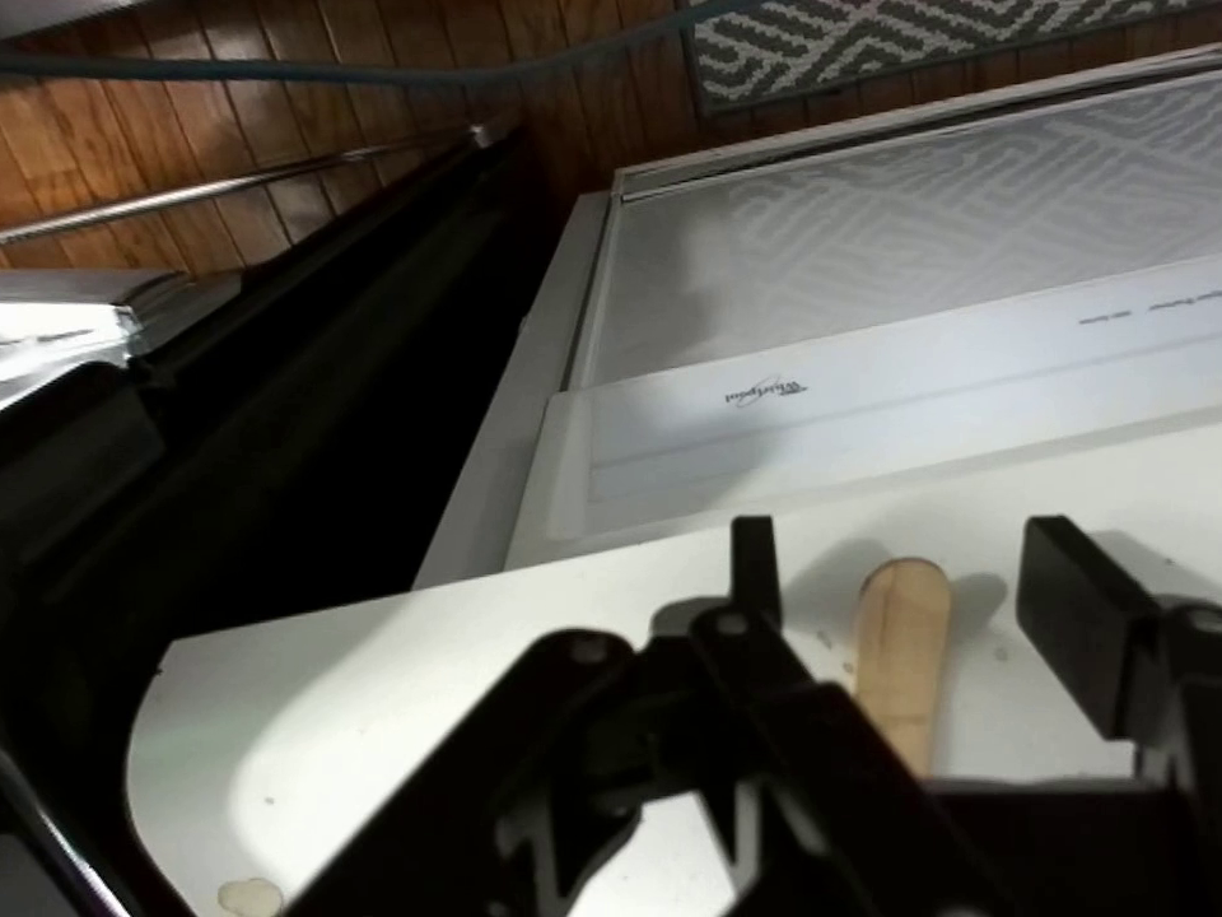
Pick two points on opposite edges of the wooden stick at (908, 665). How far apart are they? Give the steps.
Actual size ≈ 1.5 cm
Endpoints: (858, 659), (940, 670)
Apparent size = √((940 − 858)² + (670 − 659)²) = 83 px
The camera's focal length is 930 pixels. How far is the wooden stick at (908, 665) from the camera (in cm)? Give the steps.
Depth = focal length × actual size / apparent size = 930 × 1.5 / 83 = 16.8 cm
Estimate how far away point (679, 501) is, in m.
0.288
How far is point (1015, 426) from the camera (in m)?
0.291
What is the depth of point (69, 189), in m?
0.994
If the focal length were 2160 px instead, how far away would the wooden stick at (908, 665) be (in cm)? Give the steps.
Depth = focal length × actual size / apparent size = 2160 × 1.5 / 83 = 39.0 cm
